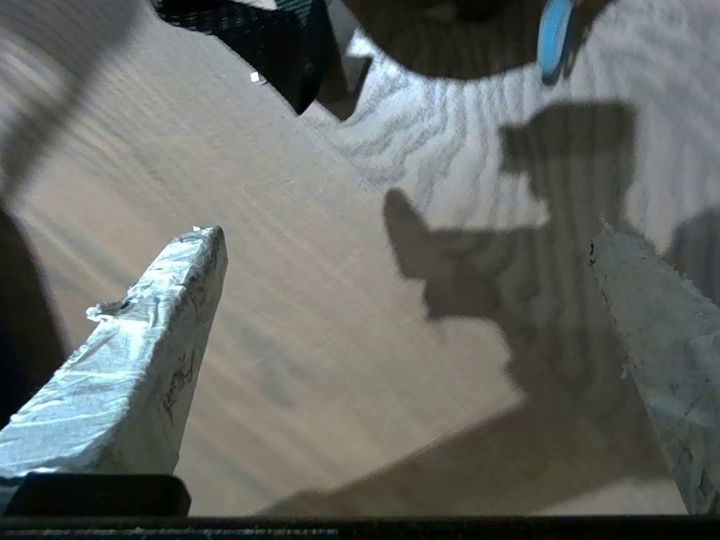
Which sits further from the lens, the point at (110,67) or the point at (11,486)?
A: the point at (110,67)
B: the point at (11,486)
A

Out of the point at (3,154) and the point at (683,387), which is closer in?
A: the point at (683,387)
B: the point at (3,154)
A

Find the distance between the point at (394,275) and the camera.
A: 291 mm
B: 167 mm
A

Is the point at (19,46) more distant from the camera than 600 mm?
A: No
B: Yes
A

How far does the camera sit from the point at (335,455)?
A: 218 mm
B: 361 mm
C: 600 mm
B

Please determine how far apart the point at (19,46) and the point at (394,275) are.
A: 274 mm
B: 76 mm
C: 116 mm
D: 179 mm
A

